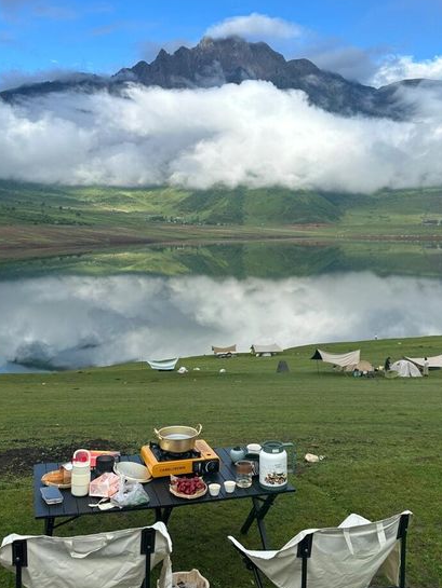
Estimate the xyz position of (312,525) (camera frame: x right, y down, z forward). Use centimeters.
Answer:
(173, 434, 1058)

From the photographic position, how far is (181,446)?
27.7 feet

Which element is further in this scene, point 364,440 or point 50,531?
point 364,440

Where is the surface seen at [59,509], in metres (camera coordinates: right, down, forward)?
(-2.02, 2.74, 7.33)

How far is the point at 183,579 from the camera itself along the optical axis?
8133 mm

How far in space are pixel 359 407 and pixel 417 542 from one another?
13.1 meters

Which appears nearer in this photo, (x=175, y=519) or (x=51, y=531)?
(x=51, y=531)

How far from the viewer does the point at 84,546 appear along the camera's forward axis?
19.6 ft

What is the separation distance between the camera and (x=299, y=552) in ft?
19.7

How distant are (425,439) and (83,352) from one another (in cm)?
5375

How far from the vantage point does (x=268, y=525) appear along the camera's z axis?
10.6 metres

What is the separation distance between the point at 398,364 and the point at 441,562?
30.1m

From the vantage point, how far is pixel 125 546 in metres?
6.10

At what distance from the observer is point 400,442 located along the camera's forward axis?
1610cm

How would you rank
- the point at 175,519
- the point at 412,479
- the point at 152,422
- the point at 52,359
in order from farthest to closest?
the point at 52,359 > the point at 152,422 > the point at 412,479 > the point at 175,519

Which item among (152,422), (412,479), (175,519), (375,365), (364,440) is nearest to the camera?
(175,519)

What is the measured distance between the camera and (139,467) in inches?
327

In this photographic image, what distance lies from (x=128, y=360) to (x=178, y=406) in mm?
36822

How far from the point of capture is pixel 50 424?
774 inches

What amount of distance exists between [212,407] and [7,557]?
17809mm

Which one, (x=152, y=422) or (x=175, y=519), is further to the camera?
(x=152, y=422)

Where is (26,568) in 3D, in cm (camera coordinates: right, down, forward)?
(-196, 278, 591)

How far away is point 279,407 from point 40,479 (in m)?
15.7
